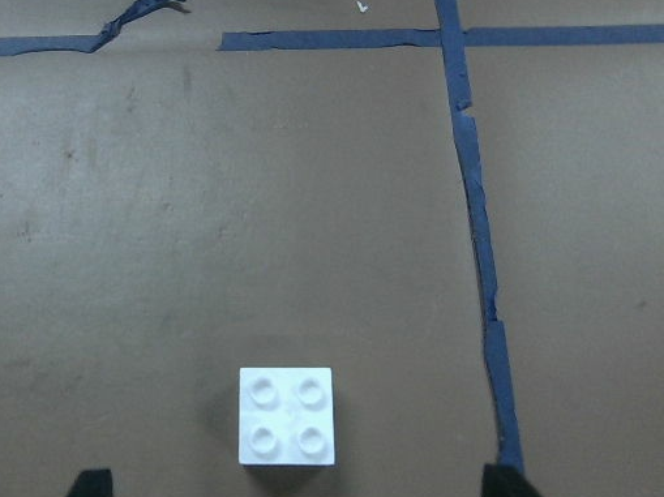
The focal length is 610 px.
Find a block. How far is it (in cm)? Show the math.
Pixel: (286, 407)
Edges: (286, 368), (286, 465)
Size in the image = 465 - 368 = 97 px
Physical size ≈ 3.1 cm
Distance from the camera = focal length · physical size / size in the image = 610 · 3.1 / 97 = 19.5 cm
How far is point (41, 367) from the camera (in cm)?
23.2
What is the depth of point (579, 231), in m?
0.244
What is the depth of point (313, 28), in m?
0.279
